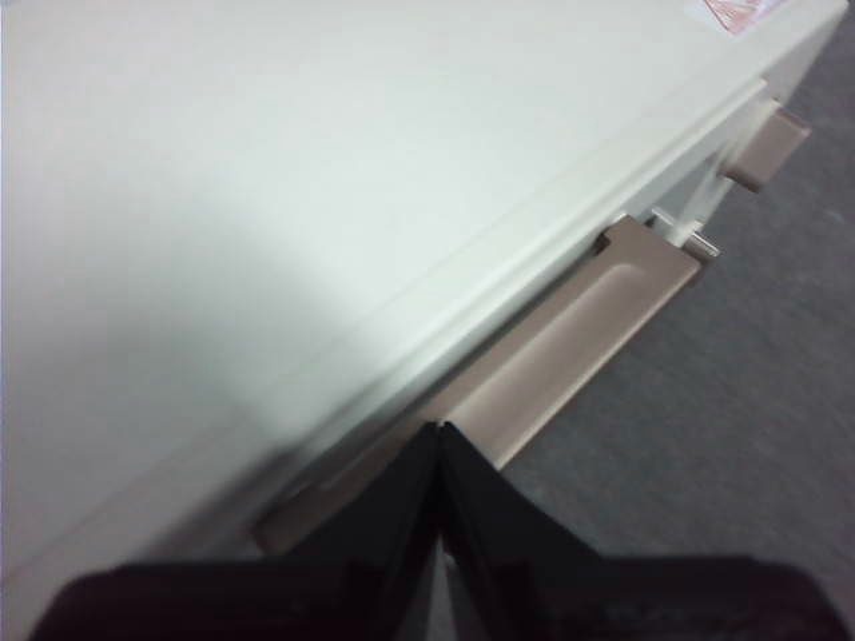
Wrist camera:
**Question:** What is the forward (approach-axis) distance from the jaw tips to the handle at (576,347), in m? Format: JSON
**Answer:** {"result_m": 0.031}

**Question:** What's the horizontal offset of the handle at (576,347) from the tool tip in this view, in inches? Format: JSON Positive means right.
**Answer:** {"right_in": 1.3}

